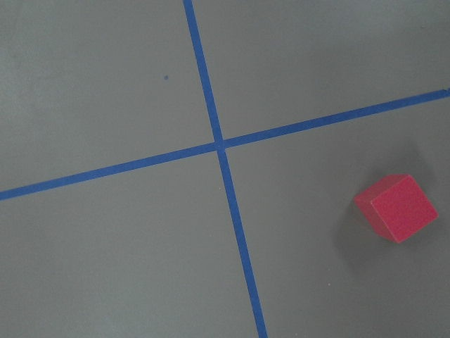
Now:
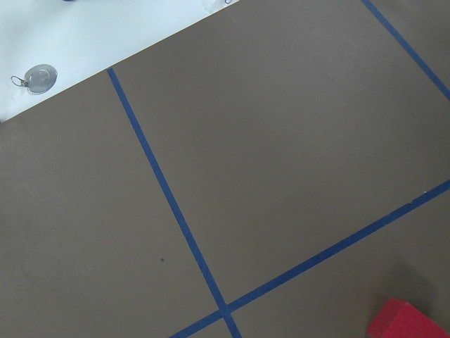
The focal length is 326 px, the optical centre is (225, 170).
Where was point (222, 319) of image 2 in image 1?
[215, 152]
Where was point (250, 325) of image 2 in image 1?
[242, 165]
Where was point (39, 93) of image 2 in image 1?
out of view
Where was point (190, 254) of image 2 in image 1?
[197, 80]
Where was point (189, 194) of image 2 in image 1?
[212, 15]
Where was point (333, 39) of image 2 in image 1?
out of view
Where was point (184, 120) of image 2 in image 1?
out of view
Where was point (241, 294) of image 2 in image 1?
[241, 134]
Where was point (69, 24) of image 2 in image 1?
out of view
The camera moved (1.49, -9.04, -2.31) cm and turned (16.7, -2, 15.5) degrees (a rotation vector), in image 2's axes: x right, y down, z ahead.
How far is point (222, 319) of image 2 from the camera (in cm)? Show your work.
Match in image 1: (215, 152)
Lens distortion: small
Without the rotation = (215, 152) rotated by (-16.7, 2, -15.5) degrees = (235, 249)
Parallax in y = 249 − 319 = -70 px
Pixels from centre = 249 − 170 = 79 px
Depth = (focal length × move down − pixels from centre × move ahead) / parallax = (326 × (-9.04) − 79 × (-2.31)) / (-70) = (-2947.04 − (-182.49)) / (-70) = -2764.55 / (-70) = 39.5 cm
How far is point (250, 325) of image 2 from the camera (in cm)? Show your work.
Match in image 1: (242, 165)
Lens distortion: small
Without the rotation = (242, 165) rotated by (-16.7, 2, -15.5) degrees = (265, 255)
Parallax in y = 255 − 325 = -70 px
Pixels from centre = 255 − 170 = 85 px
Depth = (focal length × move down − pixels from centre × move ahead) / parallax = (326 × (-9.04) − 85 × (-2.31)) / (-70) = (-2947.04 − (-196.35)) / (-70) = -2750.69 / (-70) = 39.3 cm
